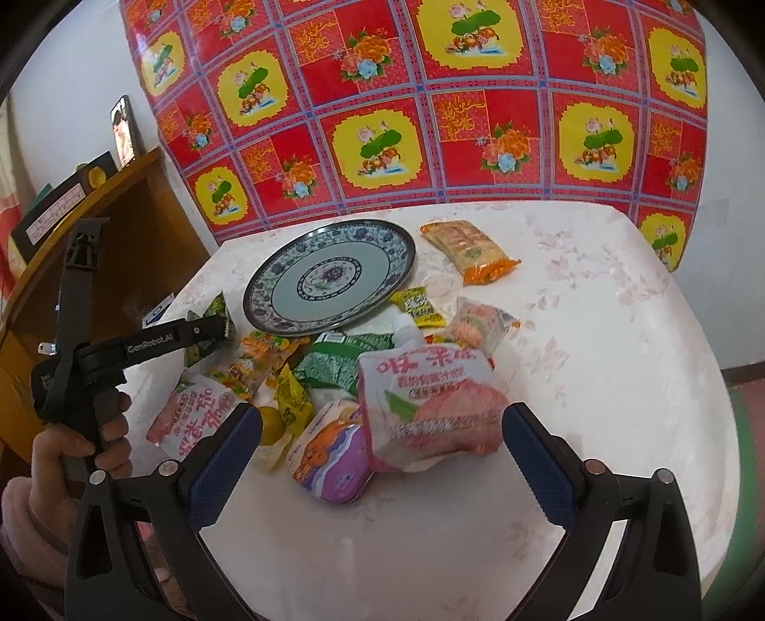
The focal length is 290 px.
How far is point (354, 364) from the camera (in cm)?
17.6
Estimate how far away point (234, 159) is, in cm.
37.3
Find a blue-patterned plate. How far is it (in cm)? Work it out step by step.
Position in the image: (335, 273)
Edge pixels: (247, 318), (410, 236)
Apparent size = sqrt((410 - 247)**2 + (318 - 236)**2) = 182 px
True size ~ 17.2 cm
Distance = focal length * true size / apparent size = 290 * 17.2 / 182 = 27.4 cm
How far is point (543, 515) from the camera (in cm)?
10.6
